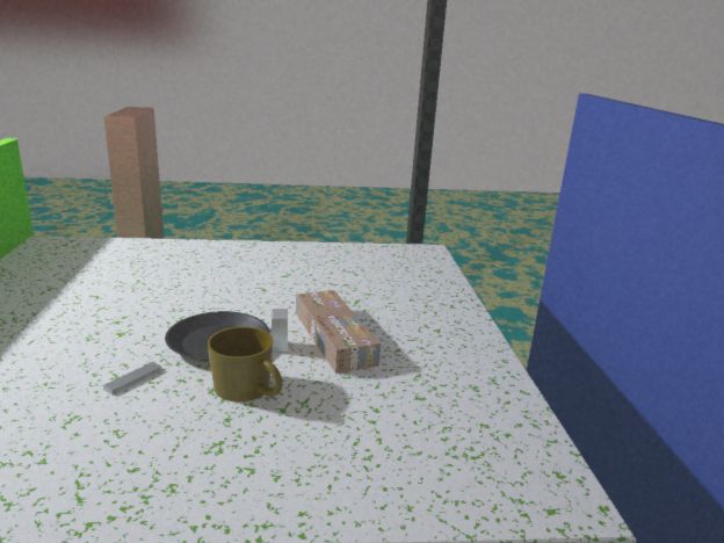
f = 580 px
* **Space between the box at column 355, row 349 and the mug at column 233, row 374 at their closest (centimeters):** 8.6
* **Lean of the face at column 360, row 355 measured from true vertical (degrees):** 0
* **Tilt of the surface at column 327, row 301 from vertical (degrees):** 90
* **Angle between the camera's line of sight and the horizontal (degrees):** 22
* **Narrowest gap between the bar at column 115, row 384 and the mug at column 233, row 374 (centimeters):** 7.8
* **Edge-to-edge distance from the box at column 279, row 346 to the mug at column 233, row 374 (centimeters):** 5.1
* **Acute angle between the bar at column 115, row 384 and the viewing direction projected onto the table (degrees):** 33
